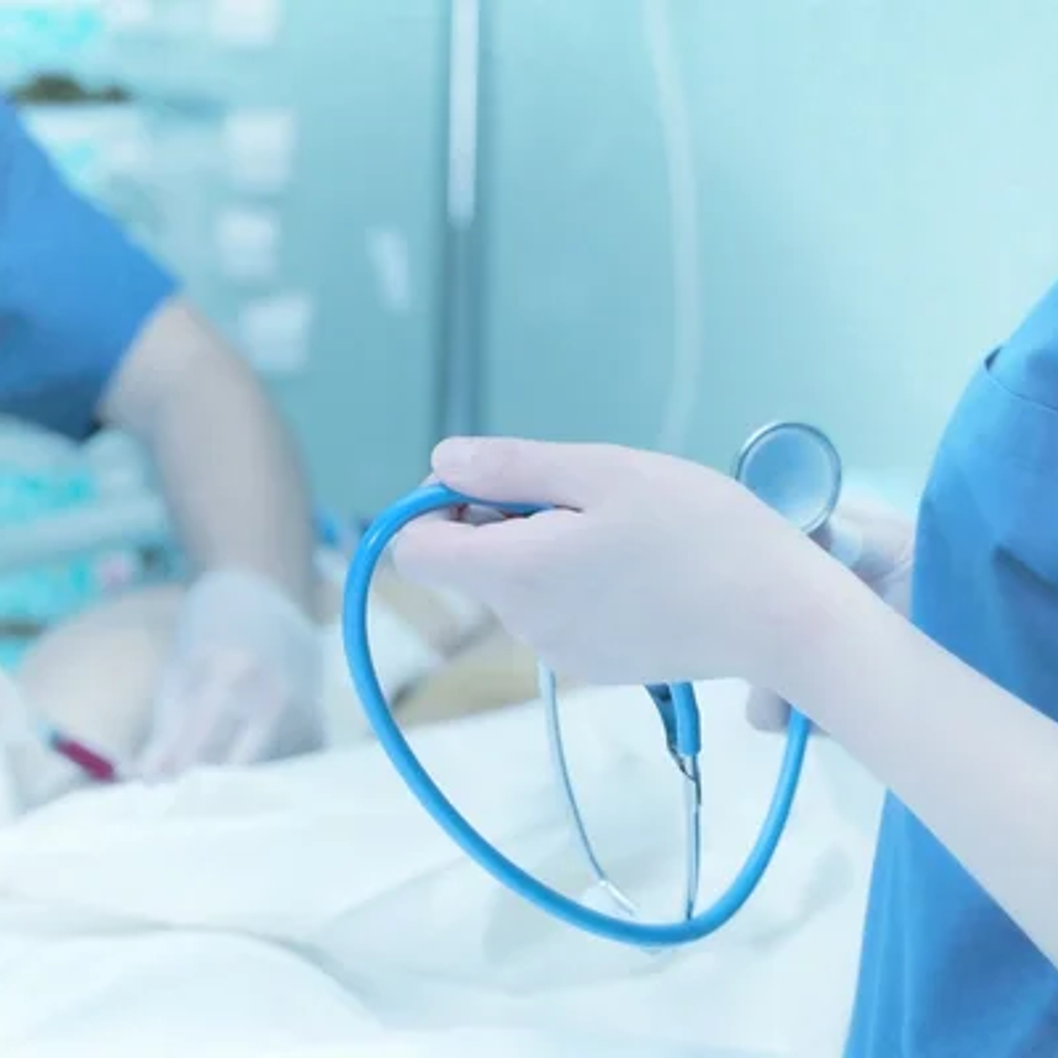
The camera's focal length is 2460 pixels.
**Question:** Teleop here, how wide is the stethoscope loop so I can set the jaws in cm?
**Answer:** Approximately 23.0 cm.

